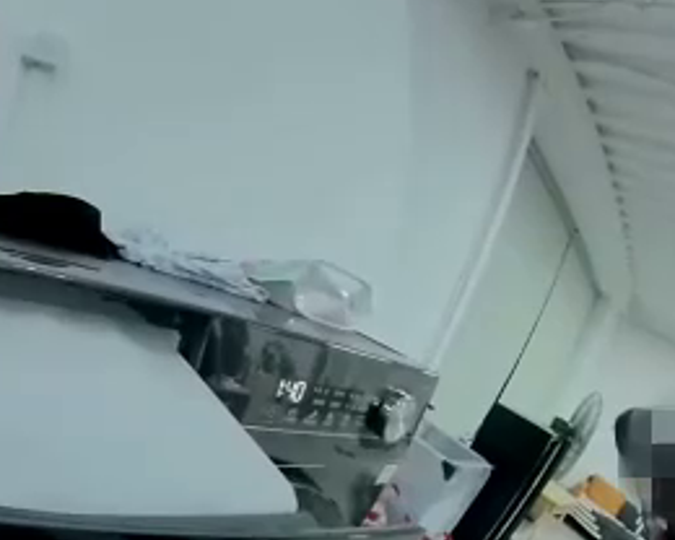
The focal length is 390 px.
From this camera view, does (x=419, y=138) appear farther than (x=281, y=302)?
Yes

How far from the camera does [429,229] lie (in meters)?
1.86

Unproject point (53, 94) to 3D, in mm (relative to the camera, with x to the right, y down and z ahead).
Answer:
(-617, -469, 785)

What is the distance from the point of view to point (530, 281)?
10.280ft

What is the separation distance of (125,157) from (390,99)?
1001 millimetres

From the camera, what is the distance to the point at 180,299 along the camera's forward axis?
11.87 inches

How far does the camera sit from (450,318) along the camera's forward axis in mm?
2117

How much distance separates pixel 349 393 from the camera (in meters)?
0.42

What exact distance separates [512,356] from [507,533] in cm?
150.8

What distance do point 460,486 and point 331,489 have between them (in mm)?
1345

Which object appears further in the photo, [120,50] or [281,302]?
[120,50]

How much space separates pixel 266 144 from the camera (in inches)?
48.01

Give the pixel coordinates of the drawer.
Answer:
[73,419]

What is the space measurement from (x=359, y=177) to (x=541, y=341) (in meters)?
2.95

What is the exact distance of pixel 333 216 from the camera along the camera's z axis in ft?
4.78

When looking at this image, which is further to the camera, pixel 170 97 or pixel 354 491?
pixel 170 97

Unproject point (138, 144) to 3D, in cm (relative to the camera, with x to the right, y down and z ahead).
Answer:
(-48.0, -35.3, 95.1)

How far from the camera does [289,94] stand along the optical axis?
4.094ft
